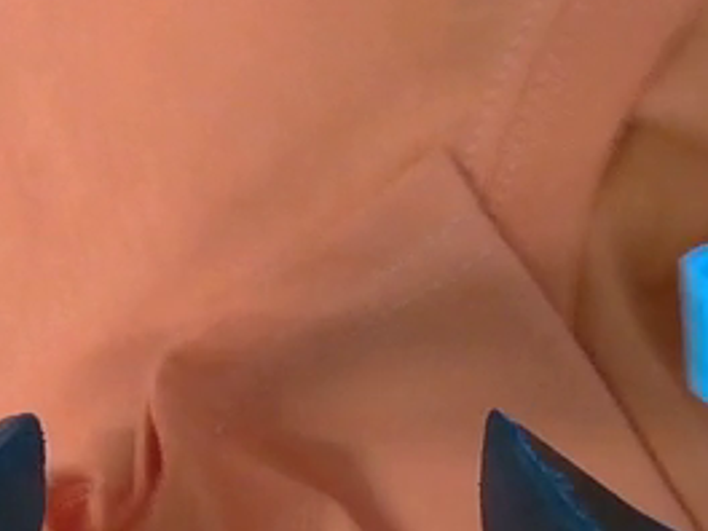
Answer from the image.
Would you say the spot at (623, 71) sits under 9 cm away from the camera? No.
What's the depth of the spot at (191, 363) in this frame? 20.0 cm.
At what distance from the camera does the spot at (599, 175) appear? 18.7 cm.
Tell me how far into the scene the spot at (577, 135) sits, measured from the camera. 18.6 cm.
